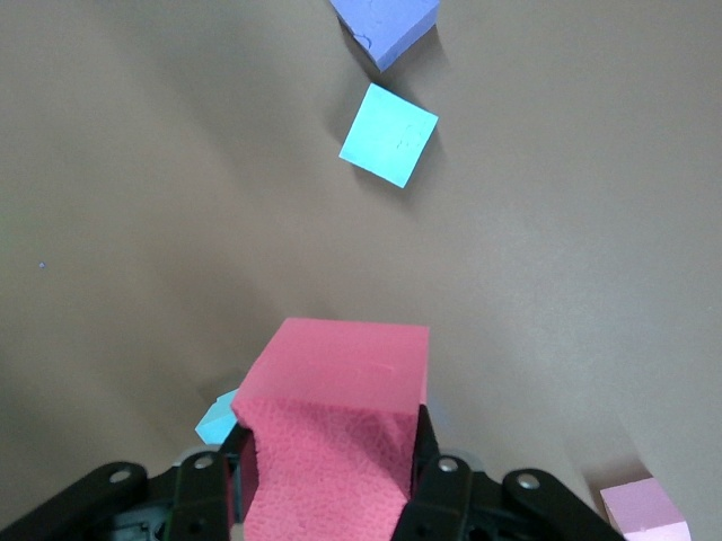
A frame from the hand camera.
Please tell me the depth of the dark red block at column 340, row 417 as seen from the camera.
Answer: 12.6 cm
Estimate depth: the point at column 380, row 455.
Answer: 12.7 cm
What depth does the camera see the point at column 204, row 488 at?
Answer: 10.2 cm
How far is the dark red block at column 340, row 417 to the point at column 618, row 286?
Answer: 39.0 cm
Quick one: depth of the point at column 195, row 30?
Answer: 38.8 cm
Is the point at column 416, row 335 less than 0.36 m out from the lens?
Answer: yes
